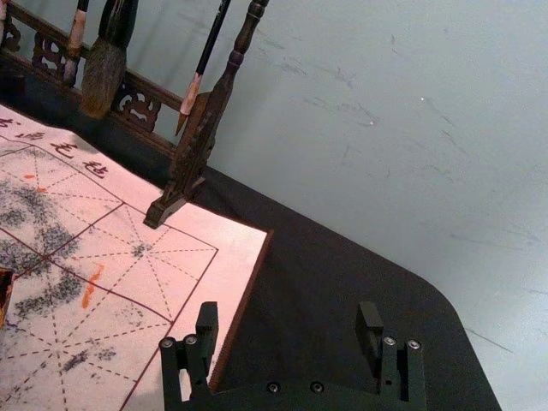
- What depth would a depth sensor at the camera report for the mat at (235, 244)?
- 0.339 metres.
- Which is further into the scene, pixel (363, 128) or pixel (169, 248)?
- Pixel (363, 128).
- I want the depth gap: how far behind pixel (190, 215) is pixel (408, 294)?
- 0.074 metres.
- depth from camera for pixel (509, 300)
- 0.481 metres.
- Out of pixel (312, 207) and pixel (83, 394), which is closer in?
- Pixel (83, 394).
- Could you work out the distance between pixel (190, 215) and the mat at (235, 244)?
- 0.057 metres.
